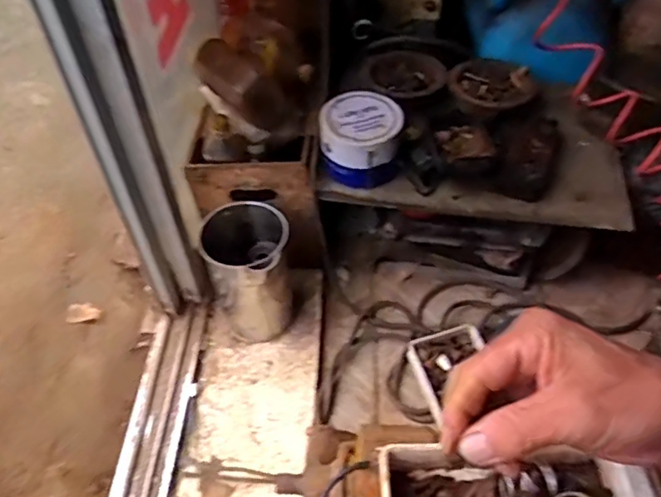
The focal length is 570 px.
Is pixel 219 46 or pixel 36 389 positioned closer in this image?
pixel 36 389

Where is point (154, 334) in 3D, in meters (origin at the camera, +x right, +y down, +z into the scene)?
(-0.300, 0.146, 0.973)

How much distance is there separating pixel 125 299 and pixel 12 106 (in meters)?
0.654

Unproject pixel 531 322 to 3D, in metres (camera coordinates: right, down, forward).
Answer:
(0.107, 0.039, 0.302)

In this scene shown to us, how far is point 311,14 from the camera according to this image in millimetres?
1054

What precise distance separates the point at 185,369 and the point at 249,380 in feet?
0.339

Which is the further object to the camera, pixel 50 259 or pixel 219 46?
pixel 50 259

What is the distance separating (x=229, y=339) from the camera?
3.171ft

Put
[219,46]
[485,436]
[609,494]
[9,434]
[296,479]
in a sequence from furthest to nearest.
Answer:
[219,46] → [9,434] → [296,479] → [609,494] → [485,436]

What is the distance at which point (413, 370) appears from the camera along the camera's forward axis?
89.5cm

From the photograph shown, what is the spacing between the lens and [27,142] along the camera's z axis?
4.040ft

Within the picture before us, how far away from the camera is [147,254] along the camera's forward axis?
84.6 cm

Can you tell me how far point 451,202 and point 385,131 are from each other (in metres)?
0.152

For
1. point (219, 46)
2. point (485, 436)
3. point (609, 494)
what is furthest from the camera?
point (219, 46)

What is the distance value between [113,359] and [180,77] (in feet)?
1.554

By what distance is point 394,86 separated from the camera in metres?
1.053

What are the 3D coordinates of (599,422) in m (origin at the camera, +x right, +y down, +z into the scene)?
(0.126, 0.082, 0.267)

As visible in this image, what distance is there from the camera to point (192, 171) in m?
0.902

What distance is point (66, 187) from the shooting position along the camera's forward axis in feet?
3.753

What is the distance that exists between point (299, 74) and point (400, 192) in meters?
0.258

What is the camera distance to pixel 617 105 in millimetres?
963

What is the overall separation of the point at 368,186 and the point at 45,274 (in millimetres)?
586

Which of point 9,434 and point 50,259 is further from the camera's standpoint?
point 50,259
